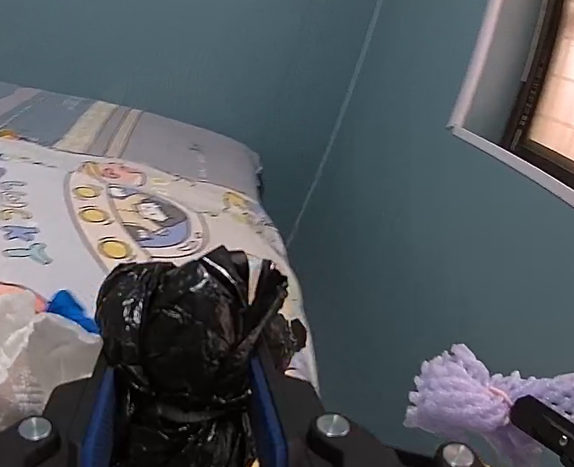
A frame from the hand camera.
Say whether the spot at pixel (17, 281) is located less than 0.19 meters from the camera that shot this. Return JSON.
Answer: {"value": false}
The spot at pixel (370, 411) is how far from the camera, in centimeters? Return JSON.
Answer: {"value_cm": 97}
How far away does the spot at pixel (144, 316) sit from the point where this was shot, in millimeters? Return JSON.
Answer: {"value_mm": 98}
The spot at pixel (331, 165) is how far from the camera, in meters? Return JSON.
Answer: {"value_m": 1.74}
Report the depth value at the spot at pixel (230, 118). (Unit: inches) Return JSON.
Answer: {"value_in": 67}
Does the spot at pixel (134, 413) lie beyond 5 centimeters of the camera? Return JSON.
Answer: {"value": true}
